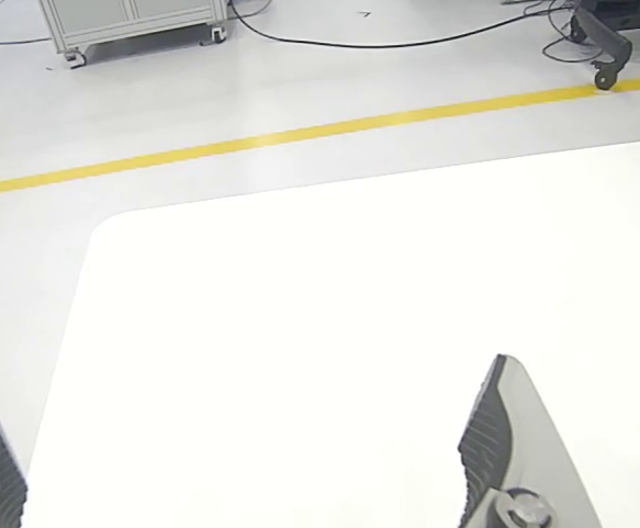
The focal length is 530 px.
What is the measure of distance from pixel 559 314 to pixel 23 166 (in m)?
2.270

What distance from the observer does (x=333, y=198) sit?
0.459 meters

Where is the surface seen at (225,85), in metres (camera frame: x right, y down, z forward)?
(-0.441, -0.830, 2.515)

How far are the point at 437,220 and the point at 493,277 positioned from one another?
0.072m

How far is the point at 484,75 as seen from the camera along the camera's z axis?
2.329 meters

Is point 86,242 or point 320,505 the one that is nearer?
point 320,505

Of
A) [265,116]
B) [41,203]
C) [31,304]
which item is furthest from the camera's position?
[265,116]

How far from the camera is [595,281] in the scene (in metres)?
0.367

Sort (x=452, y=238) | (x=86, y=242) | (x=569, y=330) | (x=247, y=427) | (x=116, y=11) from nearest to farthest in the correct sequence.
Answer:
(x=247, y=427)
(x=569, y=330)
(x=452, y=238)
(x=86, y=242)
(x=116, y=11)

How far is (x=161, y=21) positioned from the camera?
2.946 meters

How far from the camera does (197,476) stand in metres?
0.268

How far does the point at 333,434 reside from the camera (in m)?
0.287

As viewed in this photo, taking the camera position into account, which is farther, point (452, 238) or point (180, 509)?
point (452, 238)

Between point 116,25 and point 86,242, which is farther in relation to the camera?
point 116,25

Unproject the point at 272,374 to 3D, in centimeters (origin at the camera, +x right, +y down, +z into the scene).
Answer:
(-2.8, 6.8, 31.9)

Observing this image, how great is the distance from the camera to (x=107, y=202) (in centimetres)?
181.5

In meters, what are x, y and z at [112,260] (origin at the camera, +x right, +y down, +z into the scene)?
(-0.166, -0.004, 0.407)

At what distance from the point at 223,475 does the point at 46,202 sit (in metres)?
1.880

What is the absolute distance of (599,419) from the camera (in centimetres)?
28.8

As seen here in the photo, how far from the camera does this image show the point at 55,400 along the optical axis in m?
0.305

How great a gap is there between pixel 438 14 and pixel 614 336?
3008mm

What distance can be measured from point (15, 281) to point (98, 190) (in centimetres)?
50.6

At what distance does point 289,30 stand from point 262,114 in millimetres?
1086
